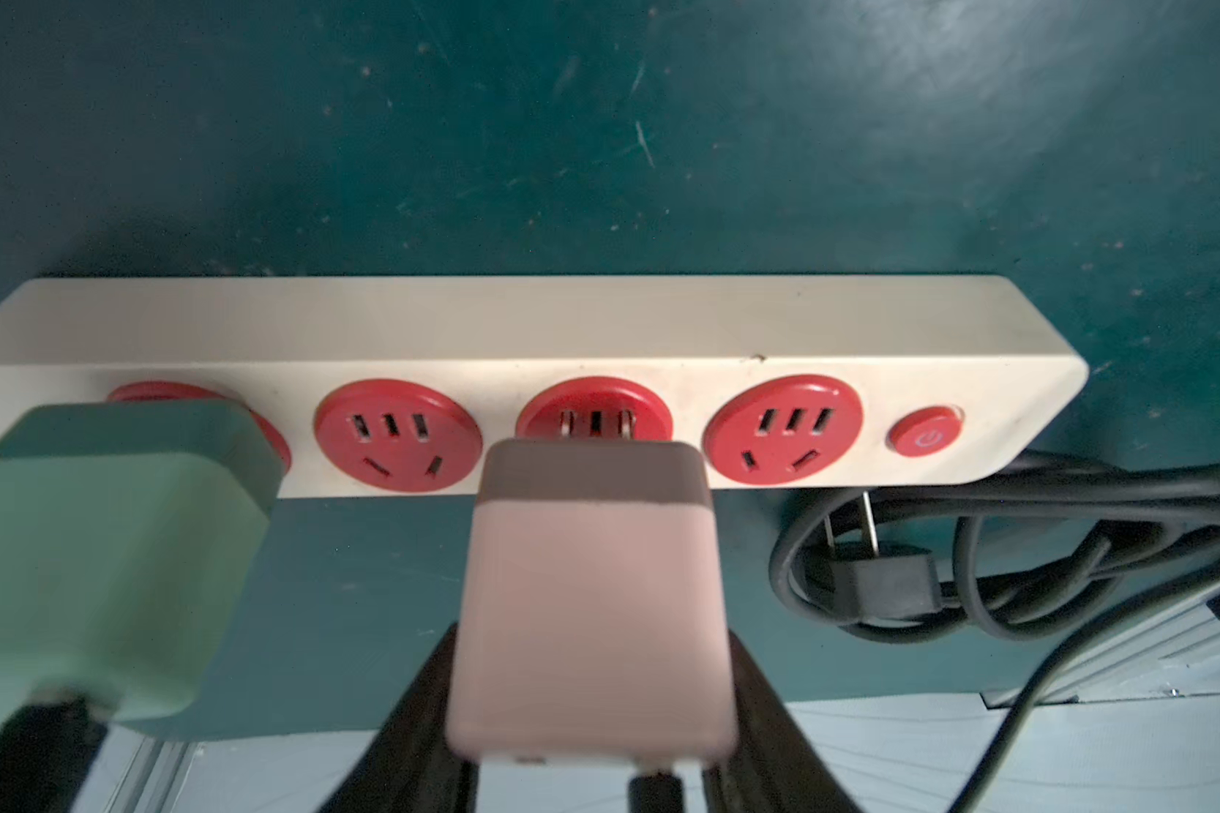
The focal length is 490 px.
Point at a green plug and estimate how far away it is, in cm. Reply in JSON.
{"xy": [73, 557], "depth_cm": 7.3}
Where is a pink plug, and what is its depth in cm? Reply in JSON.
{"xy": [588, 611], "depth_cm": 7.2}
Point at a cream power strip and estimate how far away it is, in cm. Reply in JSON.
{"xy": [506, 328], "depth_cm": 10.5}
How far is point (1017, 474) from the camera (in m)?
0.149
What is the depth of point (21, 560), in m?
0.072
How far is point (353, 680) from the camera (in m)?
0.307
